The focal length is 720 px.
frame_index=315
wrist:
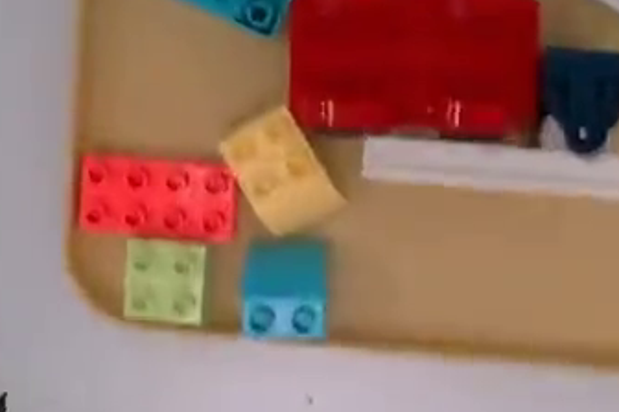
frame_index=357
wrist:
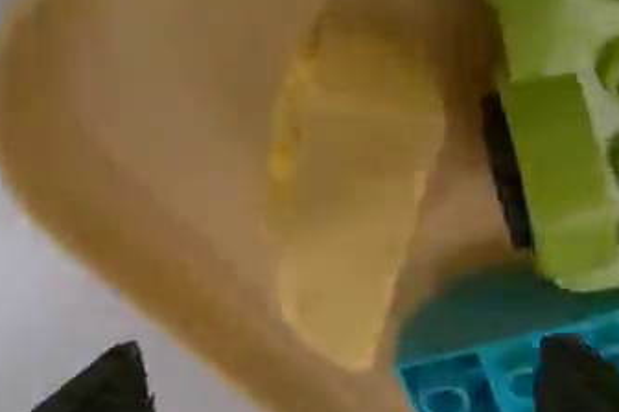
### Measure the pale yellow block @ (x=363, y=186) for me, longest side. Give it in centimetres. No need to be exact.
Tip to tip, the pale yellow block @ (x=363, y=186) measures about 5 centimeters.

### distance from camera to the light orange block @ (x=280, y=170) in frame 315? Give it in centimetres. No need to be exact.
Looking through the camera, the light orange block @ (x=280, y=170) in frame 315 is about 29 centimeters away.

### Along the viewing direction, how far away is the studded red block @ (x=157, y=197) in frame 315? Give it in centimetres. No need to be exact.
From where the picture was taken, the studded red block @ (x=157, y=197) in frame 315 is about 29 centimeters away.

